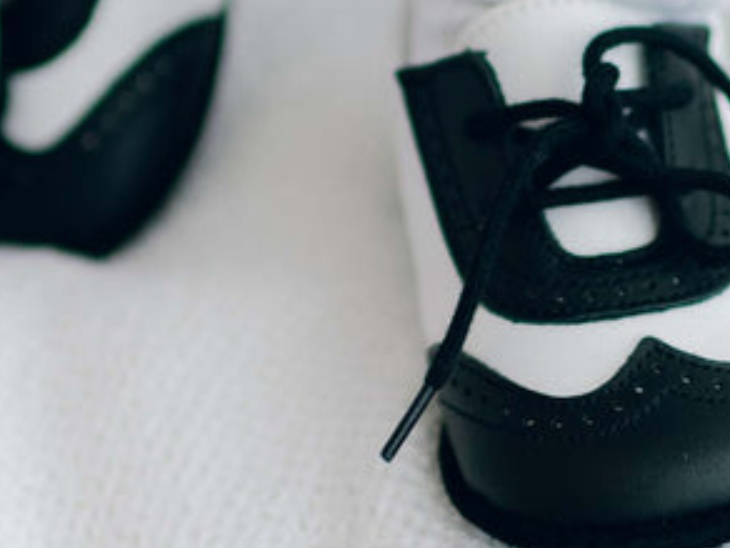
- Quick question, how long is the shoelace bow? Round it. Tell me briefly.
- 3 in or so.
- How far back from the lens is the shoelace bow? Round it. Tell me briefly.
- It's 13 in away.
- depth of the black leather shoe toe cap at (666, 441)
Round it. Tell me briefly.
- The depth is 12 in.
